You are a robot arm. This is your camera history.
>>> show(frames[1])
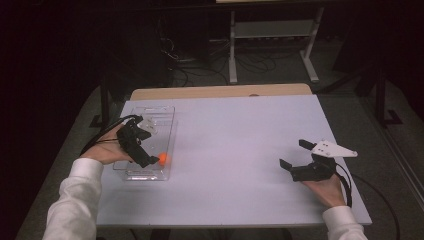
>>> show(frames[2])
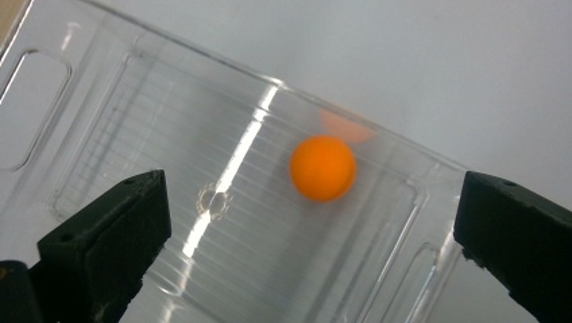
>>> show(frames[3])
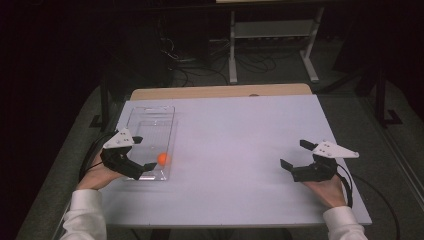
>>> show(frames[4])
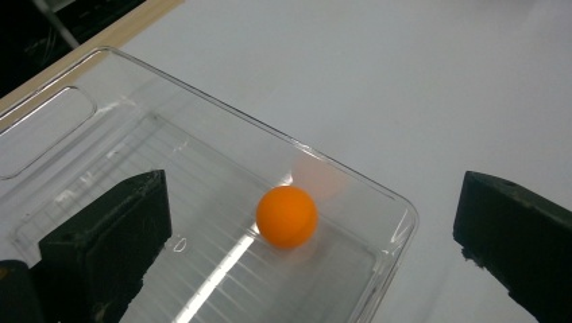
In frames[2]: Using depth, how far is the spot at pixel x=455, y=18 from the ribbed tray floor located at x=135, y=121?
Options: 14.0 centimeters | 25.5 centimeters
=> 25.5 centimeters
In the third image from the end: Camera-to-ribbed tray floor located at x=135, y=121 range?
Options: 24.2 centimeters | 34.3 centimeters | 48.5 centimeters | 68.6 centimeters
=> 24.2 centimeters
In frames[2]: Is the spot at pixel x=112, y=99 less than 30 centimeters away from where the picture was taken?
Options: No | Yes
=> Yes
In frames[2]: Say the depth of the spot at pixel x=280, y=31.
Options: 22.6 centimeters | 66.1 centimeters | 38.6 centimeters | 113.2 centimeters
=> 22.6 centimeters
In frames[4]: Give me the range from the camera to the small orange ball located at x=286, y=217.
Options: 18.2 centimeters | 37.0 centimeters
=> 18.2 centimeters
